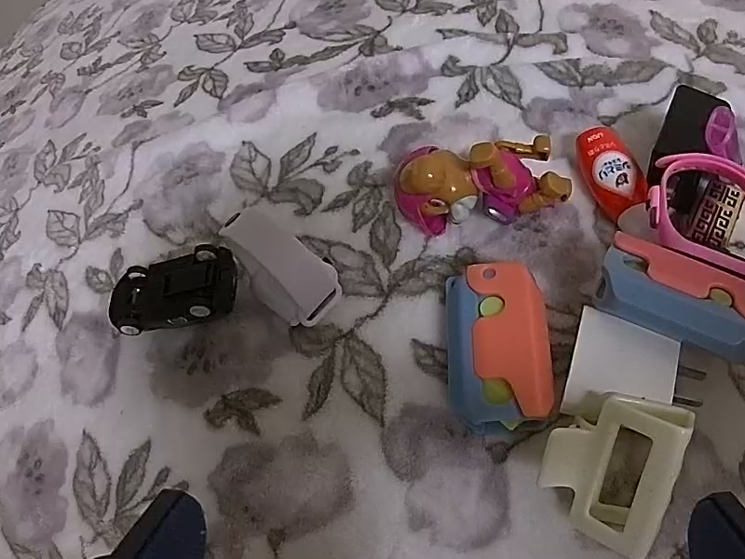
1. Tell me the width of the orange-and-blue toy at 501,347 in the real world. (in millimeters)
approx. 42 millimeters
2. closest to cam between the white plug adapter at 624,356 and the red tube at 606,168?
the white plug adapter
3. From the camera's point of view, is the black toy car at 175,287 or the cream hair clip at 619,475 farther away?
the black toy car
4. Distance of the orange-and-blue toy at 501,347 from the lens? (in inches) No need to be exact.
approx. 9 inches
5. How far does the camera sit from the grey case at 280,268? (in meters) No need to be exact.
approx. 0.24 meters
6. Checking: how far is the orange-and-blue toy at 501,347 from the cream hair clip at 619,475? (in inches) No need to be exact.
approx. 3 inches
